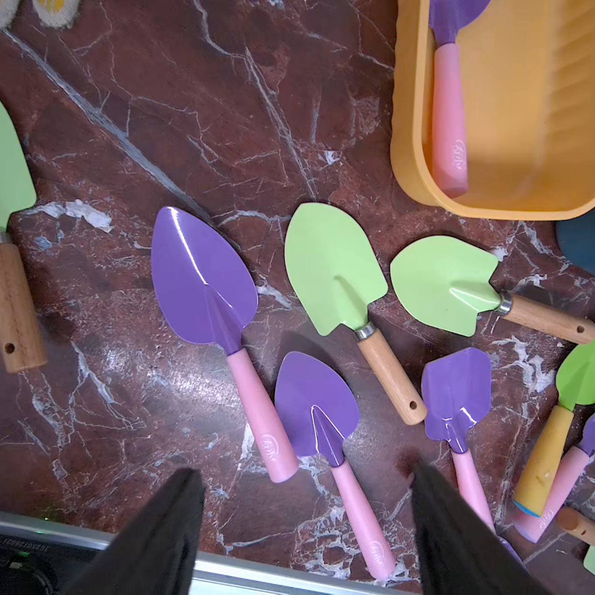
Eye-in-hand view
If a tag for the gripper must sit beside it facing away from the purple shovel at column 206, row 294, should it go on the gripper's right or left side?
right
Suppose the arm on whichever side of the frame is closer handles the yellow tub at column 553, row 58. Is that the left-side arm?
no
